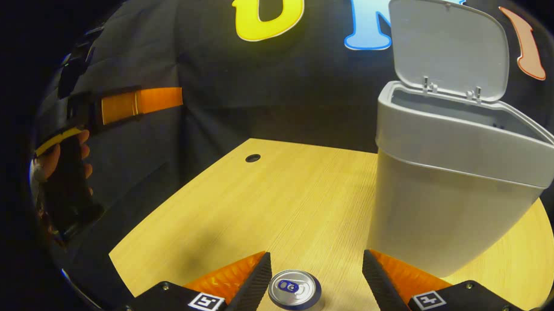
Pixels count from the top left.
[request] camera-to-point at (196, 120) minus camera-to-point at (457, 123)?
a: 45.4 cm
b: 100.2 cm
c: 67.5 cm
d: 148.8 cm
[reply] c
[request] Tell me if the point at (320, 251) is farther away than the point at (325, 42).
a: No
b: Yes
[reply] a
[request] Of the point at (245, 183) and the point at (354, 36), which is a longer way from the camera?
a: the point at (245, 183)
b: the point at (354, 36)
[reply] a
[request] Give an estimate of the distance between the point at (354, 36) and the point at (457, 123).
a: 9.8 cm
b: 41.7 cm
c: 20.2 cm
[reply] b
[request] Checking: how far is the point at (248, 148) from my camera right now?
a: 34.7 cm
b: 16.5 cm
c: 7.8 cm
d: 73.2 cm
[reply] d
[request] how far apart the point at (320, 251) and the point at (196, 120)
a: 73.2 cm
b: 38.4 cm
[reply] a
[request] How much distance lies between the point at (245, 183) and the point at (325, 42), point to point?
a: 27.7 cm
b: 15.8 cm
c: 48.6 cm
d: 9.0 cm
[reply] c
